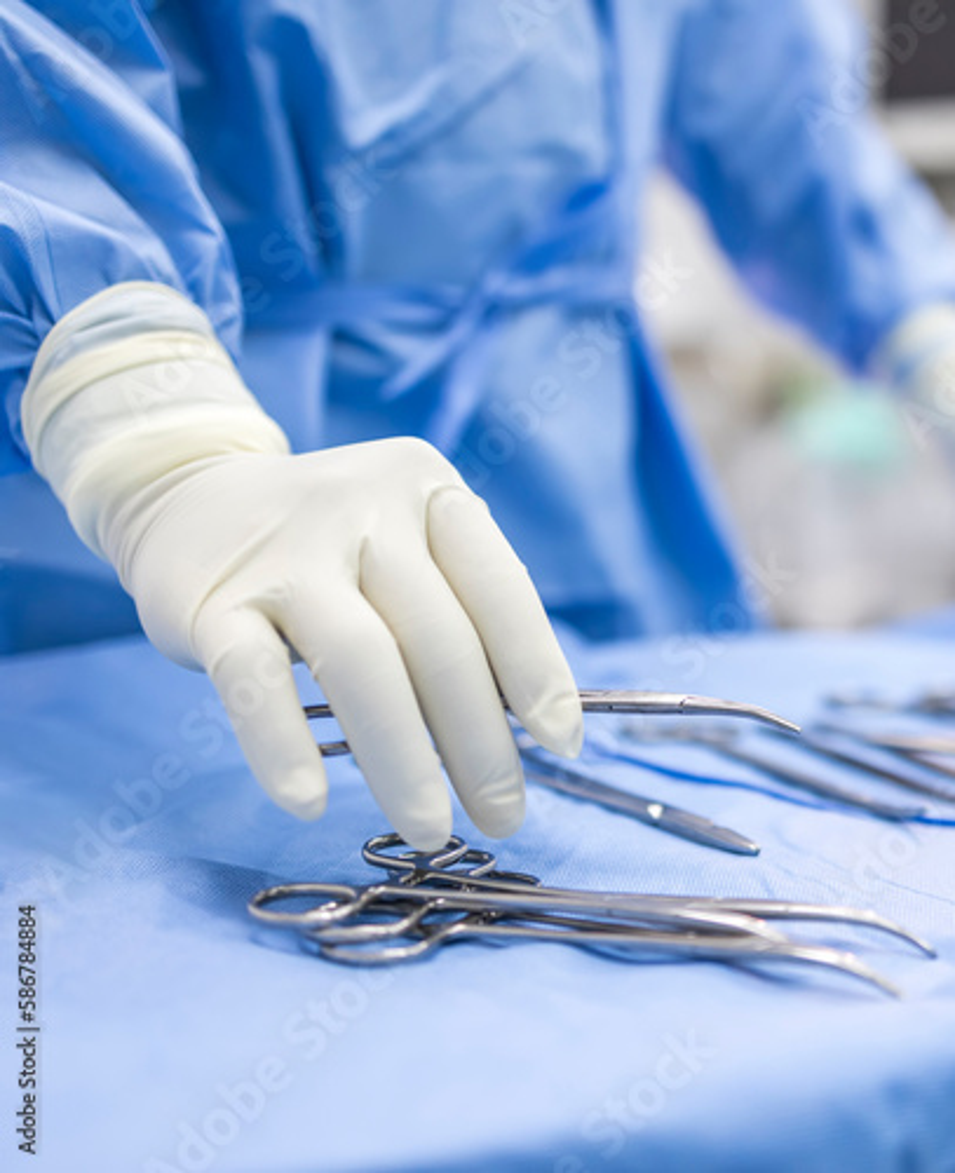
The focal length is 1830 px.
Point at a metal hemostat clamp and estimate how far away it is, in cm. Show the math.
Location: (545, 916)
Endpoints: (254, 897), (930, 948)
Size in pixels = sqrt((930 - 254)**2 + (948 - 897)**2) = 678 px
Actual size ~ 19.9 cm
Distance from the camera = focal length * actual size / size in pixels = 1830 * 19.9 / 678 = 53.7 cm
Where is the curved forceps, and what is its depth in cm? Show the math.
Location: (590, 939)
Endpoints: (308, 934), (899, 991)
Size in pixels = sqrt((899 - 308)**2 + (991 - 934)**2) = 594 px
Actual size ~ 17.1 cm
Distance from the camera = focal length * actual size / size in pixels = 1830 * 17.1 / 594 = 52.7 cm
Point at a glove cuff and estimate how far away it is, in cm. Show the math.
Location: (134, 402)
Endpoints: (38, 470), (217, 341)
Size in pixels = sqrt((217 - 38)**2 + (470 - 341)**2) = 221 px
Actual size ~ 7.4 cm
Distance from the camera = focal length * actual size / size in pixels = 1830 * 7.4 / 221 = 61.3 cm
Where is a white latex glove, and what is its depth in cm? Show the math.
Location: (299, 568)
Endpoints: (50, 338), (519, 770)
Size in pixels = sqrt((519 - 50)**2 + (770 - 338)**2) = 638 px
Actual size ~ 19.8 cm
Distance from the camera = focal length * actual size / size in pixels = 1830 * 19.8 / 638 = 56.8 cm
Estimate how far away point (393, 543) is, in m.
0.566
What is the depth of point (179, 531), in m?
0.585
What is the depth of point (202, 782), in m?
0.658
